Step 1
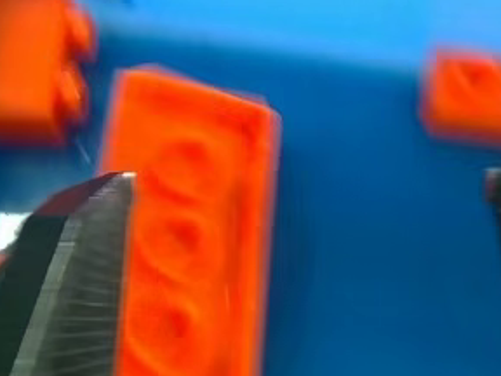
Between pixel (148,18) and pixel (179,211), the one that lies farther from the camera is pixel (148,18).
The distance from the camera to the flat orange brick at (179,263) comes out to 5.2 inches.
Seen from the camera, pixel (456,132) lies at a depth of 6.4 inches.
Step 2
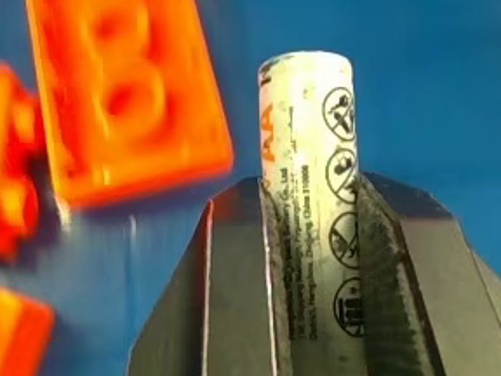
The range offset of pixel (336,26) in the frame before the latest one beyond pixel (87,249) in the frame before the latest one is 3.3 inches.
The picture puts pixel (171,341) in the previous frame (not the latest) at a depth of 5.0 inches.
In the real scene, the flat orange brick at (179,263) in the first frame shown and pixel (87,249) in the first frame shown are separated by 2.1 inches, point to point.
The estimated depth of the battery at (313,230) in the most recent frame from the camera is 3.7 inches.
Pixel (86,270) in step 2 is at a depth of 5.3 inches.
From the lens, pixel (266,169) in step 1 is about 5.6 inches away.
